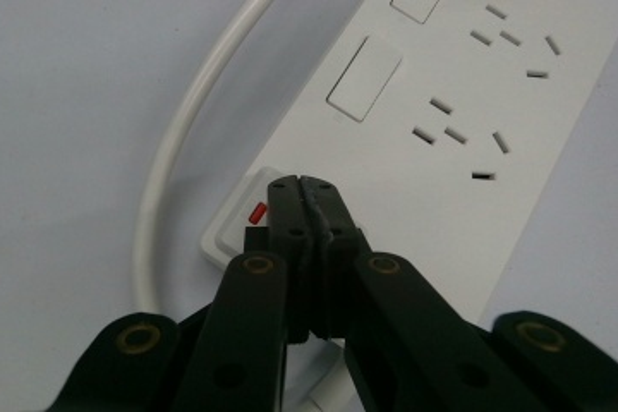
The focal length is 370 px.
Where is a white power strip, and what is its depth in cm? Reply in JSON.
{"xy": [428, 122], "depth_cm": 12.3}
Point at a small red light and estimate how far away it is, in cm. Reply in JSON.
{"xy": [258, 212], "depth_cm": 10.8}
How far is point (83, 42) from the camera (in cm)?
14.4
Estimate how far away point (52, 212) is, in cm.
13.1
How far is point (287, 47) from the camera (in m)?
0.151
